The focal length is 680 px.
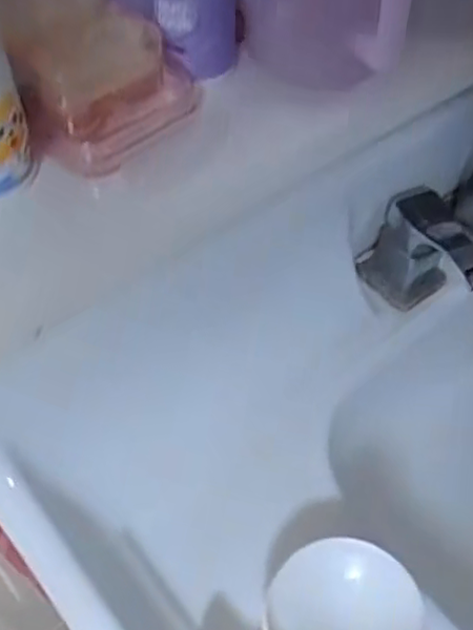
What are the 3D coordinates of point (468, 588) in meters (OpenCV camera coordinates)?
(0.213, 0.252, 0.594)

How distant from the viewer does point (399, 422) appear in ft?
2.236

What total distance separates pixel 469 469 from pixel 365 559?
0.965 ft

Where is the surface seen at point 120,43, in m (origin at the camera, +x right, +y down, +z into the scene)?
(-0.049, -0.115, 0.307)

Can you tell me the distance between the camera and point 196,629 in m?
0.431

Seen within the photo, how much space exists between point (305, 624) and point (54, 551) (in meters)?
0.166

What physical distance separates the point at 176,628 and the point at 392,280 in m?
0.343

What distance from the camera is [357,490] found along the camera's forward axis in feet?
2.119

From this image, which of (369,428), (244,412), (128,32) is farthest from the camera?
(369,428)

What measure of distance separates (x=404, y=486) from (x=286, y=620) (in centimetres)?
28.8

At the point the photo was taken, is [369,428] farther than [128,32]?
Yes

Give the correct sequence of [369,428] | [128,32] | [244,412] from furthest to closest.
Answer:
[369,428] > [244,412] > [128,32]

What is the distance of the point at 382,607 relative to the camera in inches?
16.15

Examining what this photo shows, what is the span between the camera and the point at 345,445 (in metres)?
0.655

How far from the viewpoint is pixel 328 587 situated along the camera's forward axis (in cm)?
41.8

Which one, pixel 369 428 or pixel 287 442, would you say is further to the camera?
pixel 369 428

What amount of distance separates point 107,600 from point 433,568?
33.5 centimetres

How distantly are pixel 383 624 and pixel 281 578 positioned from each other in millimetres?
69

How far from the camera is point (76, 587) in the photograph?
0.416 m

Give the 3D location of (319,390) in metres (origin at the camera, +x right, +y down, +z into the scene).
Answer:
(0.076, 0.070, 0.612)

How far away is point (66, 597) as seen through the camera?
16.41 inches

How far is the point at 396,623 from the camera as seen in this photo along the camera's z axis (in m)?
0.404

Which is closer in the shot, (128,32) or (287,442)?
(128,32)
